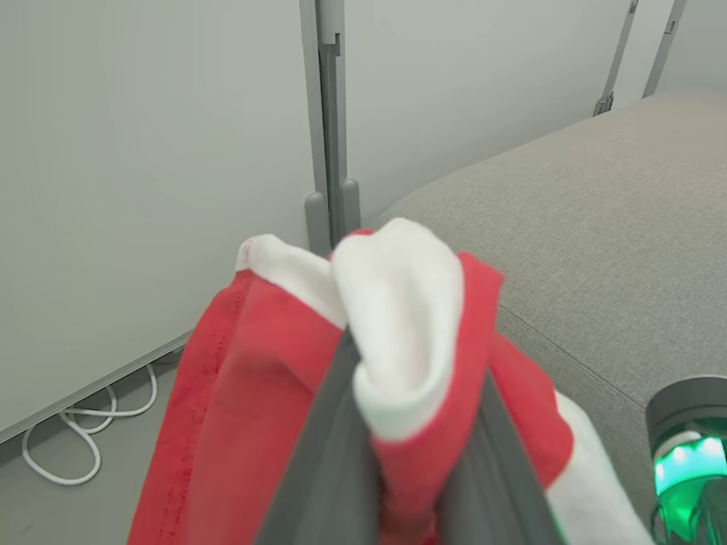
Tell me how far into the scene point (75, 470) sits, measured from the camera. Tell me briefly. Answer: Approximately 698 mm.
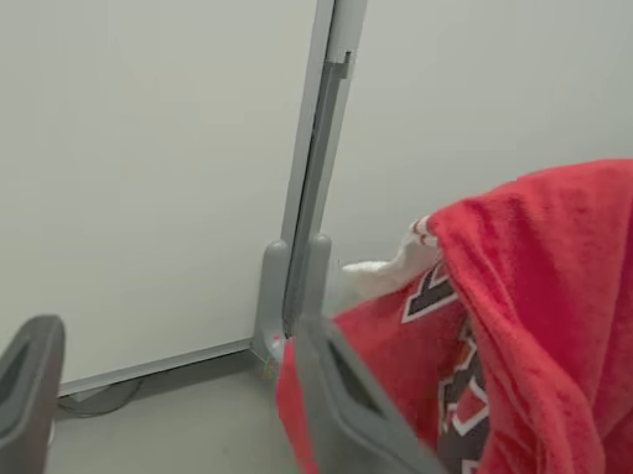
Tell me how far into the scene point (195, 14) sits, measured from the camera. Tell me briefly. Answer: Approximately 675 mm.
